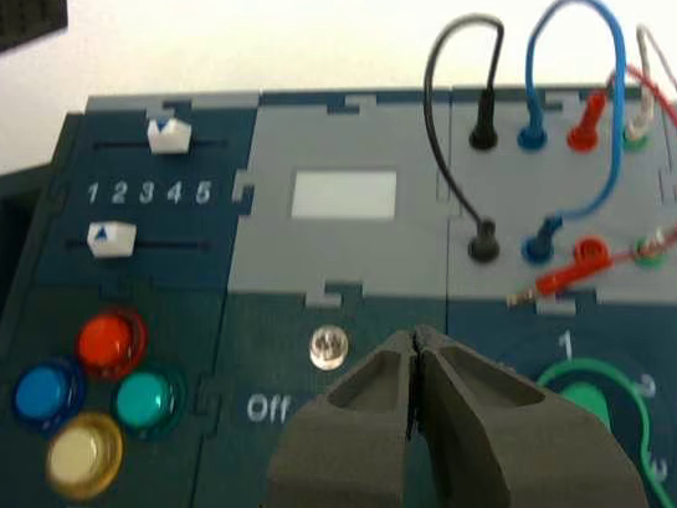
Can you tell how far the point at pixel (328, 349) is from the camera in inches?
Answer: About 8.8 inches.
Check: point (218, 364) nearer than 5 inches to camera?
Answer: No.
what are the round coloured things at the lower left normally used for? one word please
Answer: pressing
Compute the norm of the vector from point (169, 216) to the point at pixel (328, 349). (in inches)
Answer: About 4.1 inches.
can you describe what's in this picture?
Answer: a gripper is held over a task board with coloured buttons, two white sliders, a small blank screen and several plugged-in cables.
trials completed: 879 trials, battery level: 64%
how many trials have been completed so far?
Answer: 879 trials
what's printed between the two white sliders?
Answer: the numbers 1 to 5
